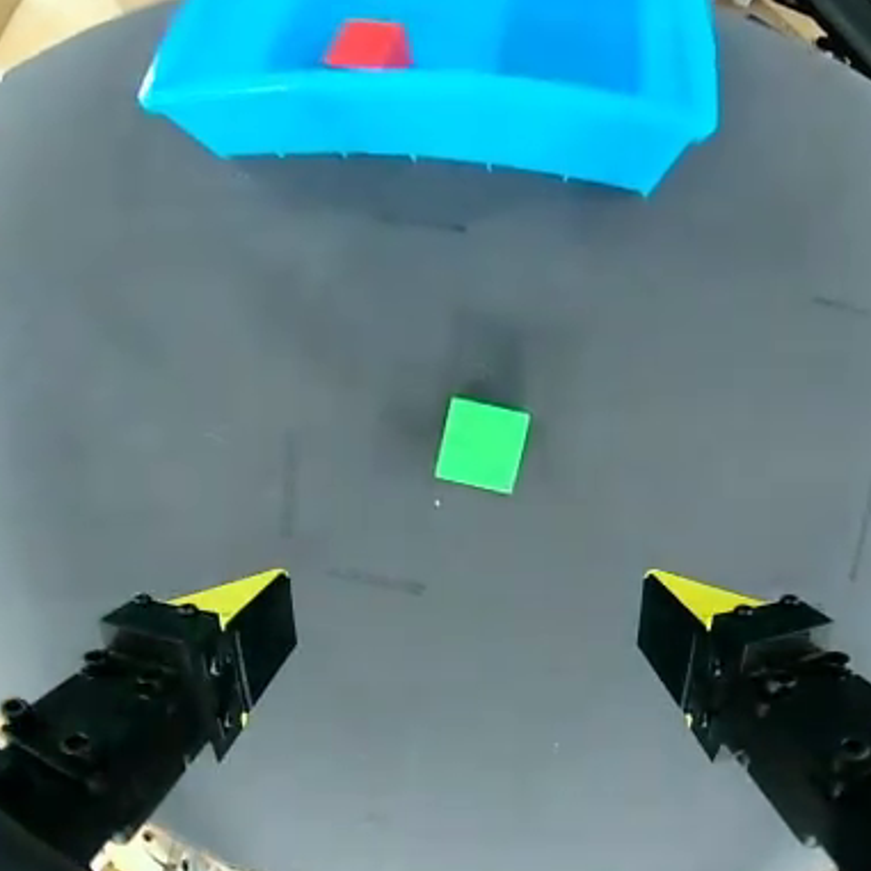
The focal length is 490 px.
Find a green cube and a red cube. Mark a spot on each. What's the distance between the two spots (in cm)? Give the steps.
Green cube: pixel (483, 444), depth ~ 16.8 cm
Red cube: pixel (366, 44), depth ~ 16.3 cm
Offset in the image plane ~ 18.0 cm
Depth offset = 16.8 - 16.3 = 0.5 cm
Straight-line distance = sqrt(offset in the image plane**2 + depth offset**2) = sqrt(18.0**2 + 0.5**2) = 18.0 cm
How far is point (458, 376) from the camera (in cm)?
19.7
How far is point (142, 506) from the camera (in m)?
0.20
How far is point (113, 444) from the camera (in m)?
0.20
